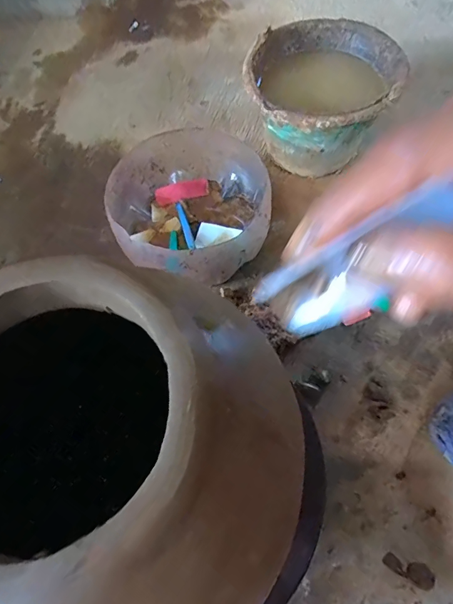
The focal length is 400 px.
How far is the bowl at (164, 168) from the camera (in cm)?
64.2
